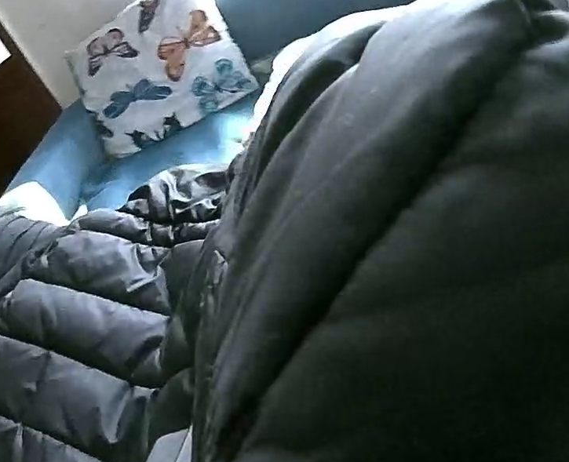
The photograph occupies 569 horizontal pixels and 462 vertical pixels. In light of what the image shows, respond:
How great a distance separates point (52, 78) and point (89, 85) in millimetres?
354

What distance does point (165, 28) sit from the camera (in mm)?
1385

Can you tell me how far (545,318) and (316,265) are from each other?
0.032 meters

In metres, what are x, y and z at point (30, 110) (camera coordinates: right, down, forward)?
(-1.193, -0.577, 2.002)

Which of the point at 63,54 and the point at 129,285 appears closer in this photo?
the point at 129,285

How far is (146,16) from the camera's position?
137.9 centimetres

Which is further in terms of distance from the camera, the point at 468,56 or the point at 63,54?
the point at 63,54

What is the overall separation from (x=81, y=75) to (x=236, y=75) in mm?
556

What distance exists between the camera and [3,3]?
4.879 ft

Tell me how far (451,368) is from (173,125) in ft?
5.054

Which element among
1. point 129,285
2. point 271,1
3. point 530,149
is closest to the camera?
point 530,149

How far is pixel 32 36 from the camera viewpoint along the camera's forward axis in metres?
1.586

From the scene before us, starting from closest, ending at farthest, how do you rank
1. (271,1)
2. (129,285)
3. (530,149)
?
(530,149) → (129,285) → (271,1)

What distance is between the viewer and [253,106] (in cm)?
137.7

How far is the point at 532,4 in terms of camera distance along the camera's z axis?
0.194 feet

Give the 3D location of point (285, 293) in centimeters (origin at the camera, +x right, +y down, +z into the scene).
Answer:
(0.0, 0.9, 7.1)

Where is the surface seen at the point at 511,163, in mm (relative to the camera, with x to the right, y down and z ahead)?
(27, -9, 54)

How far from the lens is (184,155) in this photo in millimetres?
1329

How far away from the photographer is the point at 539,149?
52 mm

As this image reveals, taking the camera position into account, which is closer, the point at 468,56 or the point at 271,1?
the point at 468,56

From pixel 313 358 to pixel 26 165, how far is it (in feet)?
4.947

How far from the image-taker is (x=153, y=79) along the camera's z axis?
1.456m
